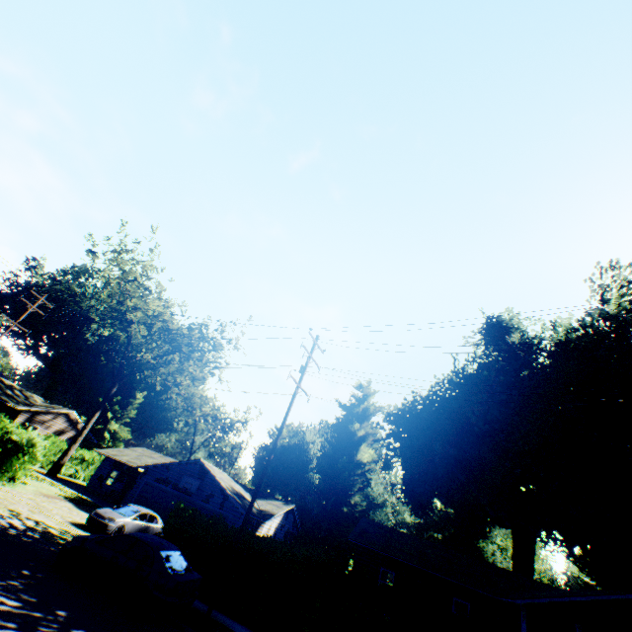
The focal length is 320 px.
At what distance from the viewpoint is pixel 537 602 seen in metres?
17.4

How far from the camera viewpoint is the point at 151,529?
19.2 metres

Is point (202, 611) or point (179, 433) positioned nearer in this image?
point (202, 611)

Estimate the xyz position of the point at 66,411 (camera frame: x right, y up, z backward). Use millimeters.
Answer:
(-33067, -12637, -41906)

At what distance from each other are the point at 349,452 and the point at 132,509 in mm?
29162

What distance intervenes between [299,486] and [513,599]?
4331 cm

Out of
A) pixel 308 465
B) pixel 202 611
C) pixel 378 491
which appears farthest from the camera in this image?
pixel 378 491

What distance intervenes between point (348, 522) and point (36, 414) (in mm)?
39892

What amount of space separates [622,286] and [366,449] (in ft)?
101

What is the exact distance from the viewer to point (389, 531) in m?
27.8

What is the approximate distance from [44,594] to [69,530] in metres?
8.78

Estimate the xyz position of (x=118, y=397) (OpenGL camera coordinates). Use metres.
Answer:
(-37.48, -15.50, -60.12)

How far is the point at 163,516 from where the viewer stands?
2483cm

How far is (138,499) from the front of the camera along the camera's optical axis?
2612 cm

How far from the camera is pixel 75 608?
8336 millimetres

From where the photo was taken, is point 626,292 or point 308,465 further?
point 308,465

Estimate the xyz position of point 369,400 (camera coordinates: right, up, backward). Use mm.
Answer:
(7856, -12324, -46125)

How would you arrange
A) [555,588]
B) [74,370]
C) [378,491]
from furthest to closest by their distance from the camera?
[74,370]
[378,491]
[555,588]

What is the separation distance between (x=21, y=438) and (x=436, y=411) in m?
34.8

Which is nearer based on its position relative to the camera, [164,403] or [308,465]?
[308,465]

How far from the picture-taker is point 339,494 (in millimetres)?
37812

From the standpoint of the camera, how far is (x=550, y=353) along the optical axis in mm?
32219

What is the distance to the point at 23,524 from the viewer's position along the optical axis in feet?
43.3
